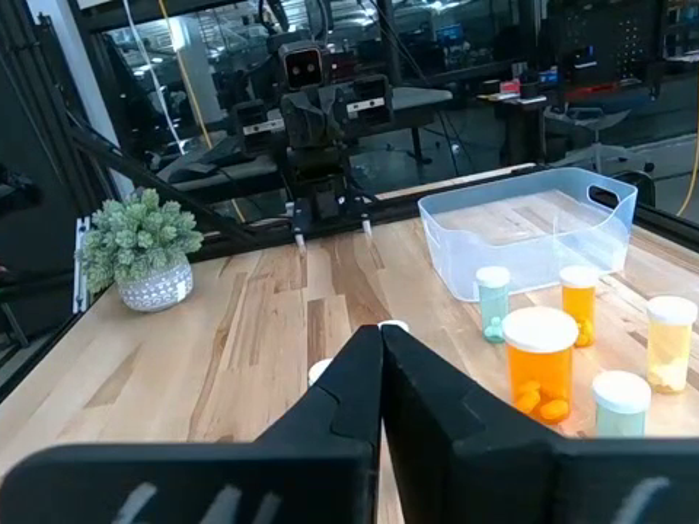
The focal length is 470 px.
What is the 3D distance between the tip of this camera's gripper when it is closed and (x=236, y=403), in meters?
0.31

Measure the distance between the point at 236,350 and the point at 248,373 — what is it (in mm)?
49

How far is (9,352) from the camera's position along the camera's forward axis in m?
2.49

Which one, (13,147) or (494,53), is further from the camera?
(494,53)

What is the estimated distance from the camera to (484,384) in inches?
13.93

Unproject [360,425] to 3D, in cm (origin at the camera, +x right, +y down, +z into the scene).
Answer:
(0.1, 2.1, 6.1)

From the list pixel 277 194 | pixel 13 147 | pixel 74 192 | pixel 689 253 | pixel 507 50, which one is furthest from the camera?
pixel 507 50

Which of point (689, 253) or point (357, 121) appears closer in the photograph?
point (689, 253)

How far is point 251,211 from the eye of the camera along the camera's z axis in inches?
42.57

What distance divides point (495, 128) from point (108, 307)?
3299 millimetres

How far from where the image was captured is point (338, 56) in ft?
1.84

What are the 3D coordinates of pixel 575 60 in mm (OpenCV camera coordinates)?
(1010, -902, 2102)

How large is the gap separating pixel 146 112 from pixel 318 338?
3.71 meters

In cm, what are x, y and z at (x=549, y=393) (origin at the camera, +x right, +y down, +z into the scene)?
(12.7, 8.4, 30.0)

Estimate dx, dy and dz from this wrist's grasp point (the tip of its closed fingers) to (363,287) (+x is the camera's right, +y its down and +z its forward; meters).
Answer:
(0.007, 0.011, 0.436)

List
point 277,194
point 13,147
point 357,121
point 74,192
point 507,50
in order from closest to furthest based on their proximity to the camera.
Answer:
point 357,121 < point 74,192 < point 277,194 < point 13,147 < point 507,50

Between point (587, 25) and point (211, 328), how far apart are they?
2255 millimetres

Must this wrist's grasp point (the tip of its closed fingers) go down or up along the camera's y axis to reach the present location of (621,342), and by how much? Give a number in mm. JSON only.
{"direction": "down", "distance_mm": 44}

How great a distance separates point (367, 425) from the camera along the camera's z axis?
62mm

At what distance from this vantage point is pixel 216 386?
16.42 inches

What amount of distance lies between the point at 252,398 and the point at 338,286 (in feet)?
0.66

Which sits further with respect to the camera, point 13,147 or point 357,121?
point 13,147

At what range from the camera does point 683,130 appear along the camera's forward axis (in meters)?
3.43

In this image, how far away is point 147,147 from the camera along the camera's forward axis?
365.5 cm

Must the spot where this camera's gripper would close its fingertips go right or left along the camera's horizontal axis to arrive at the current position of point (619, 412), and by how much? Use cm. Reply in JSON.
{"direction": "right", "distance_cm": 12.6}

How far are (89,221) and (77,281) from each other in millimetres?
112

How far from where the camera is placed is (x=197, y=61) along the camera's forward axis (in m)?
3.51
